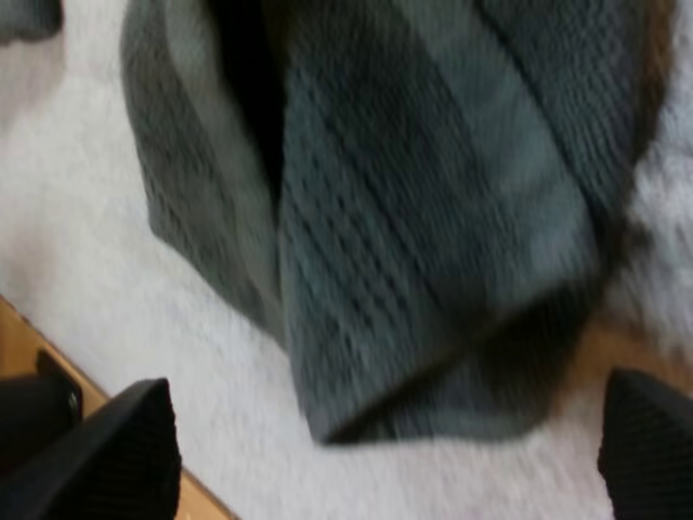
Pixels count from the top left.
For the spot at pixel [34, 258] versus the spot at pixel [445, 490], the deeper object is the spot at pixel [34, 258].
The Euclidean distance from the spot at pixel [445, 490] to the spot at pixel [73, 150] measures 31 cm.
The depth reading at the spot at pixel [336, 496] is 23 cm.
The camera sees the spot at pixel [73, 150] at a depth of 39 cm.
